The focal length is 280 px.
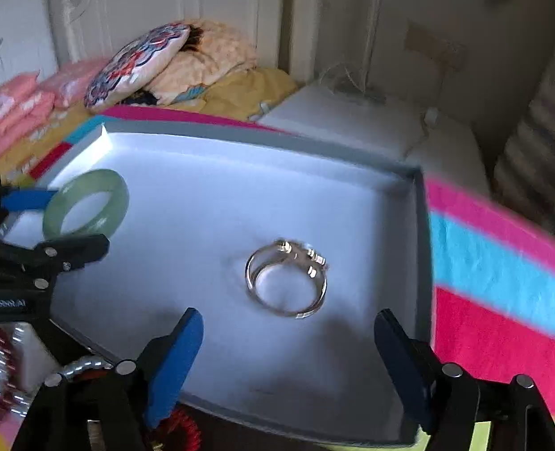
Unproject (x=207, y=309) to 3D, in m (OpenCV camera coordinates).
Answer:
(-0.036, 0.042, 0.132)

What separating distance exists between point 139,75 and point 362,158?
24.52 inches

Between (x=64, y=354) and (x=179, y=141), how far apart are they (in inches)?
7.07

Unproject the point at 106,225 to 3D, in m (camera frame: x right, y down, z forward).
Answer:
(-0.114, -0.002, 0.157)

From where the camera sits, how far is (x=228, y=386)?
10.7 centimetres

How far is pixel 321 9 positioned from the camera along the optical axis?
61.6 centimetres

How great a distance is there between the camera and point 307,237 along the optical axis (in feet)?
0.531

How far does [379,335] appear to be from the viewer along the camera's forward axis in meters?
0.101

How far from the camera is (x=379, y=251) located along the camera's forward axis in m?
0.156

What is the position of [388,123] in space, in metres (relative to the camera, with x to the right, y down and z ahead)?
(0.255, -0.242, 0.575)

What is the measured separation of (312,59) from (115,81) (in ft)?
1.865

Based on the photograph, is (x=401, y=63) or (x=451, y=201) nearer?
(x=451, y=201)

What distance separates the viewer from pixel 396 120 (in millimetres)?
593

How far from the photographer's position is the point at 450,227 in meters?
0.177

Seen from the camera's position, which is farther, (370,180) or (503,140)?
(503,140)

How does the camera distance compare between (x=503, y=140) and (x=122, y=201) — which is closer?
(x=122, y=201)

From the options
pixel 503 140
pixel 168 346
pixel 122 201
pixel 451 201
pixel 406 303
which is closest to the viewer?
pixel 168 346

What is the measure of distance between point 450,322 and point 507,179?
21.01 inches

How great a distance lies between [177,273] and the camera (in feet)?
0.477

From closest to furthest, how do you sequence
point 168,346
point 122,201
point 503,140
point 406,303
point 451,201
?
point 168,346 → point 406,303 → point 122,201 → point 451,201 → point 503,140

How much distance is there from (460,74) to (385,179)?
71.5 centimetres

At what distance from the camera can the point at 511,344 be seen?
115 mm

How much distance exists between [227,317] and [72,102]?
1.173 meters
